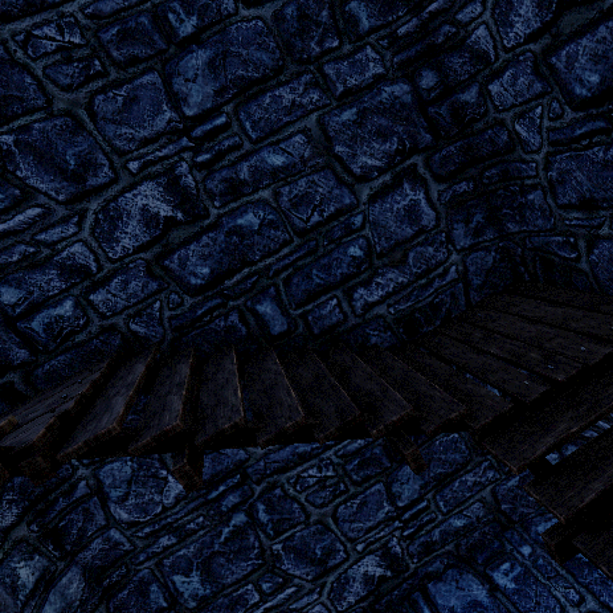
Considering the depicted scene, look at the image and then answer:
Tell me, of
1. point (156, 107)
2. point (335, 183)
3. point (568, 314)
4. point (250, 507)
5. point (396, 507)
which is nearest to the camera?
point (568, 314)

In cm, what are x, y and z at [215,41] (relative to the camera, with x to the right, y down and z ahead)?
(-86, -250, 401)

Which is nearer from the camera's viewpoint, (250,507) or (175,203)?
(175,203)

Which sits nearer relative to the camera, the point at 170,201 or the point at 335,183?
the point at 170,201

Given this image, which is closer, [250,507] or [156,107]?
[156,107]

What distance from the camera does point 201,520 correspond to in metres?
4.83

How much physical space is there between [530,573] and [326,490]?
8.89 ft

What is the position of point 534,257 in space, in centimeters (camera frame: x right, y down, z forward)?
(256, -55, 469)

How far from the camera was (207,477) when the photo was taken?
4.75 metres

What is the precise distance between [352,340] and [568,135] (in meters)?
2.80

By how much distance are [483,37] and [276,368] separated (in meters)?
3.52

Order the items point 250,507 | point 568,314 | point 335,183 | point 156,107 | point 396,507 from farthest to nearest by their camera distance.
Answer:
point 396,507, point 250,507, point 335,183, point 156,107, point 568,314

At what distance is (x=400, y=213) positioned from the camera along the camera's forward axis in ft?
15.3

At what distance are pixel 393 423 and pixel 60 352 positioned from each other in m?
3.31

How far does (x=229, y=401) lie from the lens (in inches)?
117

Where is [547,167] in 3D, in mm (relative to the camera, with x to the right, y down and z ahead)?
(2240, -1293, 3873)

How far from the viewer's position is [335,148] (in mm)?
4411

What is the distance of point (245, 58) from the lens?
4093mm

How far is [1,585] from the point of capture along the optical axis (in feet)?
12.1

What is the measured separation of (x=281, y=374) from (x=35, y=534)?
304cm

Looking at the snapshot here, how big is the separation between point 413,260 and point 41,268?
3797 mm

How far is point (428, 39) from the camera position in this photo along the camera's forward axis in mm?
4285

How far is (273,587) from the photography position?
16.9 ft
